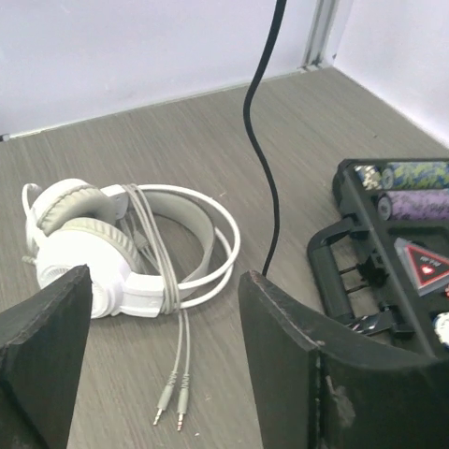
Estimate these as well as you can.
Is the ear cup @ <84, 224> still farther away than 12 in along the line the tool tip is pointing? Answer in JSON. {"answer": false}
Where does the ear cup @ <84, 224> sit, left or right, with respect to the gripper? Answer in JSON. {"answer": "left"}
